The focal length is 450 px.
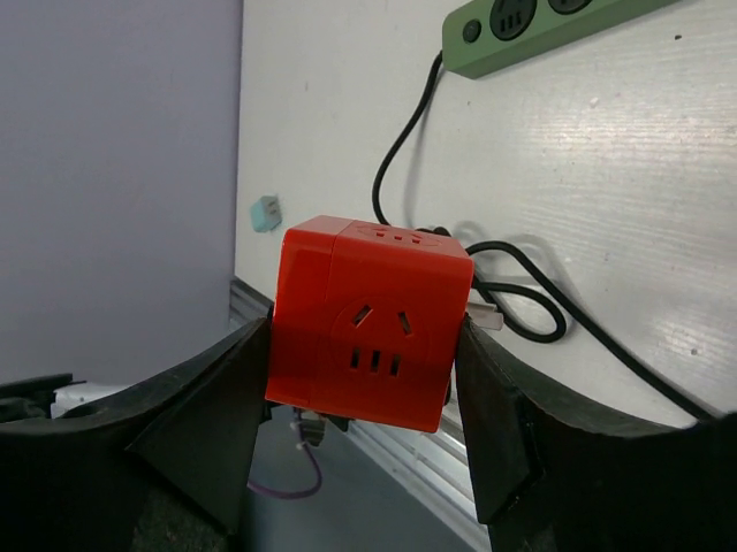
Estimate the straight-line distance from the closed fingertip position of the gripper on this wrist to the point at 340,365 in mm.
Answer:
15

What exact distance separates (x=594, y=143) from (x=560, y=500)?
11.42 inches

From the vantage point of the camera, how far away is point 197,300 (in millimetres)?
790

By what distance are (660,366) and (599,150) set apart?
14.3 centimetres

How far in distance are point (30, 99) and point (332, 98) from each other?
40.7cm

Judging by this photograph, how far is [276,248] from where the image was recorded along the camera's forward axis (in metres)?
0.672

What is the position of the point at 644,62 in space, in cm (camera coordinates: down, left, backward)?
(-12.8, -16.2, -27.1)

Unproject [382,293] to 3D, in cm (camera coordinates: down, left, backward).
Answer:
(0.6, -0.2, -13.6)

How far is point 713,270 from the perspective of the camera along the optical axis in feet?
0.825

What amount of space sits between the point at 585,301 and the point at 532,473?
10.55 inches

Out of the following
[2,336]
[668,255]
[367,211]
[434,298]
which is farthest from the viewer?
[2,336]

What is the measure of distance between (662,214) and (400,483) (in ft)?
1.209

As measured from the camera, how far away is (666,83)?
0.863 ft

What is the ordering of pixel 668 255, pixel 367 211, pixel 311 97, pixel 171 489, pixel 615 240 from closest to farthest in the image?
pixel 171 489 → pixel 668 255 → pixel 615 240 → pixel 367 211 → pixel 311 97

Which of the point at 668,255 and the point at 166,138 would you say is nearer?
the point at 668,255

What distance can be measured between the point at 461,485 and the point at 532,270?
0.720ft

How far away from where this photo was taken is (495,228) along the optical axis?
36.6 centimetres

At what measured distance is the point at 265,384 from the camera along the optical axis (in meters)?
0.140

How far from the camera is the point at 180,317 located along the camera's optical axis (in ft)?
2.551

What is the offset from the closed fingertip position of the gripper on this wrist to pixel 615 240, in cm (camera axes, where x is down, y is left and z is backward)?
(-4.0, -16.0, -14.3)

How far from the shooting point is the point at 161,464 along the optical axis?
0.247 feet

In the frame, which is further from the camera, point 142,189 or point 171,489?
point 142,189

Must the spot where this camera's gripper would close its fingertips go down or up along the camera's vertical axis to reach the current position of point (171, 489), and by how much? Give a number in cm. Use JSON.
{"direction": "down", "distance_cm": 2.0}

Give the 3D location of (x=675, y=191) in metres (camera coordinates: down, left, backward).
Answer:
(-0.048, -0.175, -0.264)

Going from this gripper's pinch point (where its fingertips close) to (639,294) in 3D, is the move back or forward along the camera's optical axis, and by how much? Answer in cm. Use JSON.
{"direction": "forward", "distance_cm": 13.4}

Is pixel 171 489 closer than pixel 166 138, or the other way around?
pixel 171 489

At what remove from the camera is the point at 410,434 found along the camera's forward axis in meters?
0.463
